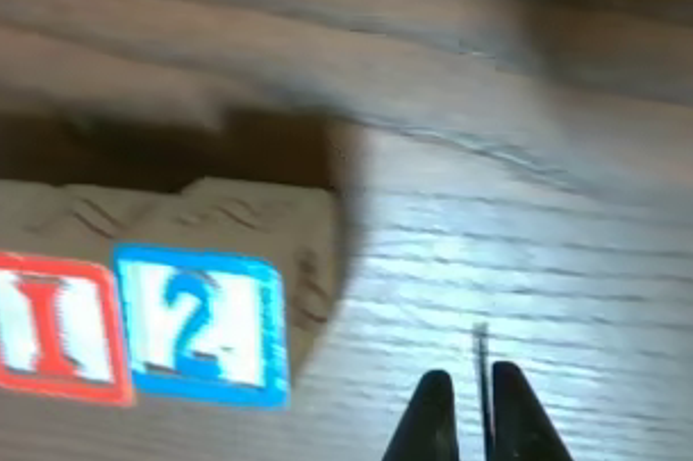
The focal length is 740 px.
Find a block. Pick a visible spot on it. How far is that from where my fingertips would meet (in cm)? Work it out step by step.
Where the fingertips would meet: pixel (450, 433), depth ≈ 9.5 cm
Block: pixel (223, 257), depth ≈ 12.0 cm
Ahead = object depth - fingertip depth = 12.0 - 9.5 = 2.5 cm
Right of the fingertips ≈ -3.7 cm
Down from the fingertips ≈ -1.9 cm
Straight-line distance = √(ahead² + right² + down²) = √(2.5² + (-3.7)² + (-1.9)²) = 4.9 cm
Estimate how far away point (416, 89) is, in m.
0.136
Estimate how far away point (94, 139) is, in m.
0.151
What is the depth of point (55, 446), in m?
0.183
